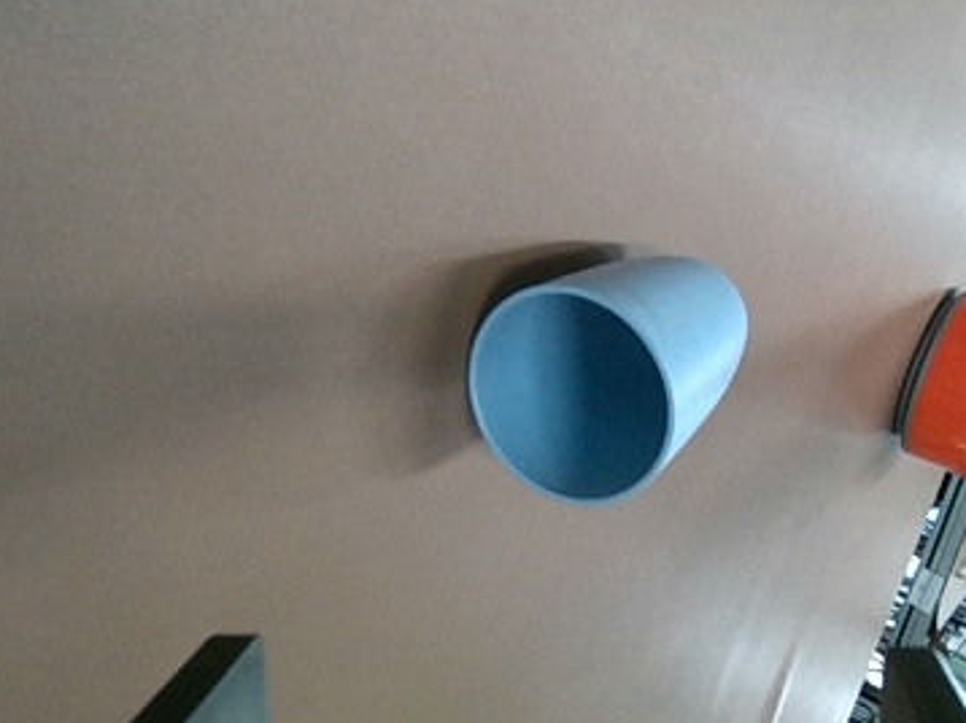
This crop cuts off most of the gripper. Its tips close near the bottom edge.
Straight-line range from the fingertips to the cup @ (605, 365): 248mm.
